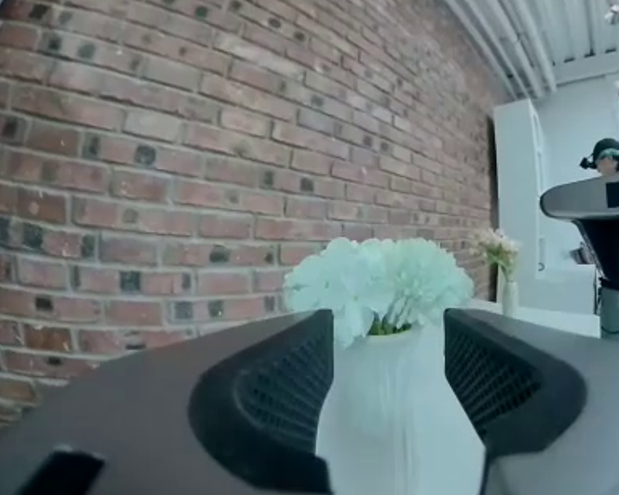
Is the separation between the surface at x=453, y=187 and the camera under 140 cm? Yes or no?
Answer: yes
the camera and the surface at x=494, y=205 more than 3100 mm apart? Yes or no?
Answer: no
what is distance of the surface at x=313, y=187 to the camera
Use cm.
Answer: The depth is 62.6 cm.
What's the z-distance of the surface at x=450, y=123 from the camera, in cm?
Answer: Its depth is about 94.6 cm.
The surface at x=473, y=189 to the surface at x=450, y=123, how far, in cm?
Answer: Roughly 40.4 cm in a straight line.
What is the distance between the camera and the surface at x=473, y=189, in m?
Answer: It's about 1.098 m away.
